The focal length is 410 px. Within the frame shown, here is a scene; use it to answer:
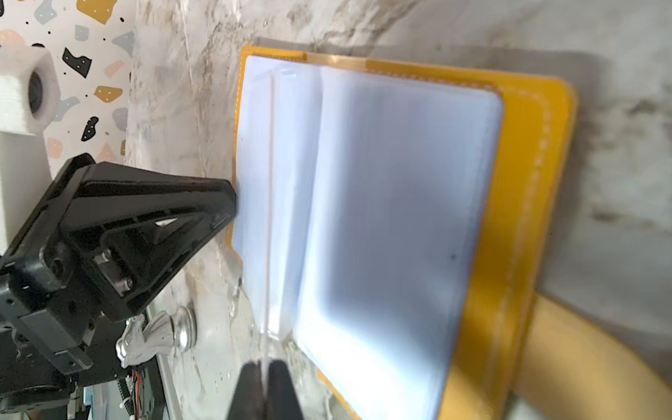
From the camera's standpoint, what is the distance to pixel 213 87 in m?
0.25

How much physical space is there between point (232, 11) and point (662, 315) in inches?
8.56

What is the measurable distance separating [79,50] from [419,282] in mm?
620

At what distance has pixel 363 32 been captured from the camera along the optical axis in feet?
0.43

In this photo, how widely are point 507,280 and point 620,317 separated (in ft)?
0.06

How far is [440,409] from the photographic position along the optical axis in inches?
4.45

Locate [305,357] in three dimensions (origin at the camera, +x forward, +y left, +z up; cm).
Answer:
(17.1, 1.4, -5.4)

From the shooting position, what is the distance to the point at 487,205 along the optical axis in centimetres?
9.8

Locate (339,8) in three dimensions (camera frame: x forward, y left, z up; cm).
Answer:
(14.2, -0.1, 6.9)

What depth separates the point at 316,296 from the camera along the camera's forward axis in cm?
15.4

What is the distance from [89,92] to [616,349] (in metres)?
0.67

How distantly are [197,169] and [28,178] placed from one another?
11.8cm

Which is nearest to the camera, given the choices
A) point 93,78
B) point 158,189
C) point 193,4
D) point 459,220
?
point 459,220

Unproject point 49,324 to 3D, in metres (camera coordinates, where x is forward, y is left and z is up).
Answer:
(0.169, 0.128, -0.048)

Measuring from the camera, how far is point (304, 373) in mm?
172

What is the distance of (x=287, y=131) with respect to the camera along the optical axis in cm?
16.1

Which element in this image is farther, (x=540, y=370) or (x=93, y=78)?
(x=93, y=78)

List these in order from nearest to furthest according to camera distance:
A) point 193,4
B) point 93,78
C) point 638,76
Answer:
point 638,76, point 193,4, point 93,78

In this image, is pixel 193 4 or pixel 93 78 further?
pixel 93 78

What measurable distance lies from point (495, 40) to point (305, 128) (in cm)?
7.1

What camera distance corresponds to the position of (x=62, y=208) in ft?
0.57

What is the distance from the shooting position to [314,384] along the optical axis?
16.7 cm

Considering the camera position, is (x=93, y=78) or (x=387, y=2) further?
(x=93, y=78)
